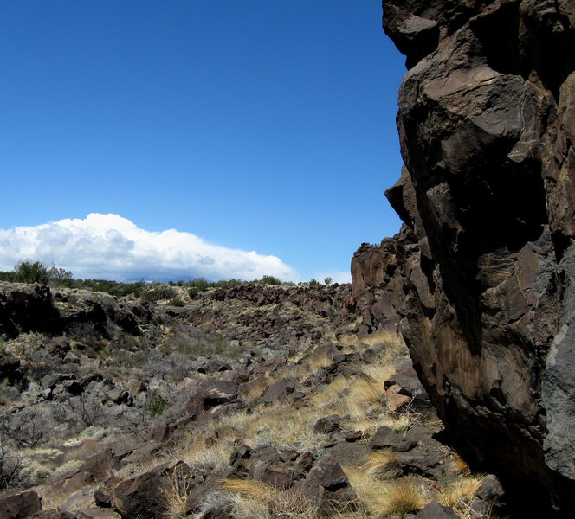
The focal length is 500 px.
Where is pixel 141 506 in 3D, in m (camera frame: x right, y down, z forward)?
(-1.85, 3.14, 6.30)

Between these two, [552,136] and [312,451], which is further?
[312,451]

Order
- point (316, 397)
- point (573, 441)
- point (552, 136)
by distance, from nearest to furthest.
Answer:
point (573, 441) → point (552, 136) → point (316, 397)

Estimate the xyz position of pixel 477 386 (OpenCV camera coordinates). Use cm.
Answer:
(177, 118, 461)

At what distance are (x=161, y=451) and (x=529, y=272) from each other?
776 centimetres

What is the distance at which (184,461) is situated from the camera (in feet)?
24.8

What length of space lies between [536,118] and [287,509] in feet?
14.7

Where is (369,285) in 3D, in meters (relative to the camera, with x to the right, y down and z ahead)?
(3.70, 1.20, 22.44)

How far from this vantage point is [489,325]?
4.16 meters

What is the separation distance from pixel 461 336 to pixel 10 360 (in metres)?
18.2

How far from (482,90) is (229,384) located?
11689 millimetres

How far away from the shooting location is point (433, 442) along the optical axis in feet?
22.2

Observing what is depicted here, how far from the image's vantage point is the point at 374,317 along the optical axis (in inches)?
764

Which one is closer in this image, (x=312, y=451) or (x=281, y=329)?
(x=312, y=451)

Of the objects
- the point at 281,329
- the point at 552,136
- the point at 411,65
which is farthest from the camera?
the point at 281,329

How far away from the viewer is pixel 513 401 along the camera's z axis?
3.92 meters

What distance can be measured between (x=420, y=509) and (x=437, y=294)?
2207 millimetres

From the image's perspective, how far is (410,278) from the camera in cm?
634

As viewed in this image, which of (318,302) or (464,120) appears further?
(318,302)

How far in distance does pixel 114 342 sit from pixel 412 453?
72.5 feet

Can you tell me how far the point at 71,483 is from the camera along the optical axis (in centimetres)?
847

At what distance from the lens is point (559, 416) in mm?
2787

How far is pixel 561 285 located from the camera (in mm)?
3066
